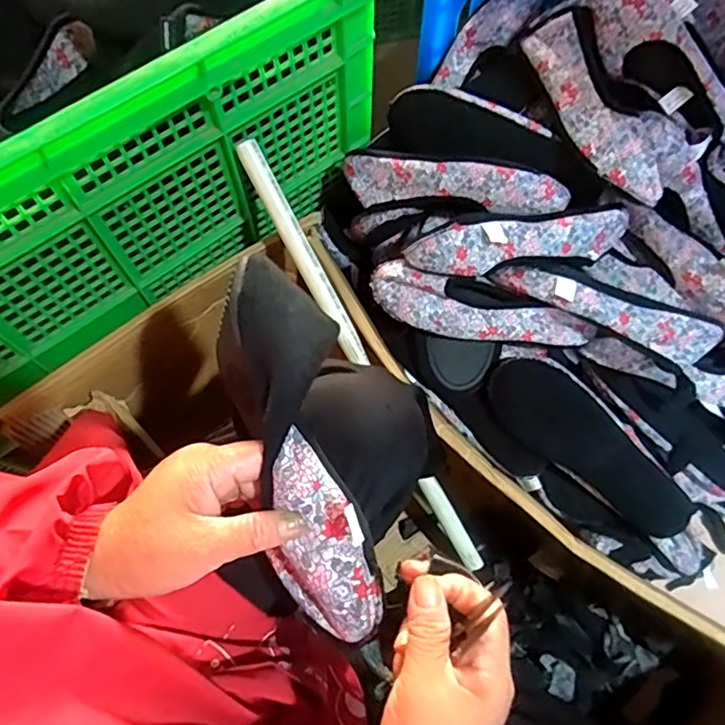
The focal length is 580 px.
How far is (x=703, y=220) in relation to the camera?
726mm

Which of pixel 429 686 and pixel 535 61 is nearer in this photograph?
pixel 429 686

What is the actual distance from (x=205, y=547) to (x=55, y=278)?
413 millimetres

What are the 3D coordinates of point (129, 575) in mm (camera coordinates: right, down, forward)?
(-126, 115, 310)

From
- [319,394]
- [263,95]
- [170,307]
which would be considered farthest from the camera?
[170,307]

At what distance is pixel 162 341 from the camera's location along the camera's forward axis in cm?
71.8

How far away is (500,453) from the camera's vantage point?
2.251 ft

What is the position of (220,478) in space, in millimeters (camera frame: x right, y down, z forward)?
(-80, 65, 325)

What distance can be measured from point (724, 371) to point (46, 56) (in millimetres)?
823

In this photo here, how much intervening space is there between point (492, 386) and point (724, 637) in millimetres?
321

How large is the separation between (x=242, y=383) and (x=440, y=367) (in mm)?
367

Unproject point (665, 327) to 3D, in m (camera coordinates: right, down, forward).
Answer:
(0.327, -0.037, 0.640)

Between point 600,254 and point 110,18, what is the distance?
571mm

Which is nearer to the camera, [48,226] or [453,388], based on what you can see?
[48,226]

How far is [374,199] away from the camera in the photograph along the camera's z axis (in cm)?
69.8

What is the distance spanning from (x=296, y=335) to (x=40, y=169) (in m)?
0.310

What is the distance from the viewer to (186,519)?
0.310 metres

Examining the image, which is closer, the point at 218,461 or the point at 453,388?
the point at 218,461

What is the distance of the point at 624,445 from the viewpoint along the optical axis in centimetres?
66.0

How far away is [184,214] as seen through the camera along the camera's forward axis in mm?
648

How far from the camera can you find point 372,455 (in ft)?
1.404

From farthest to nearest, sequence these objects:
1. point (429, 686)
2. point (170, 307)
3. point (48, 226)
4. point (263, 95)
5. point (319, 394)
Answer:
point (170, 307), point (263, 95), point (48, 226), point (319, 394), point (429, 686)

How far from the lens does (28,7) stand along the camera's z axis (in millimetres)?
616
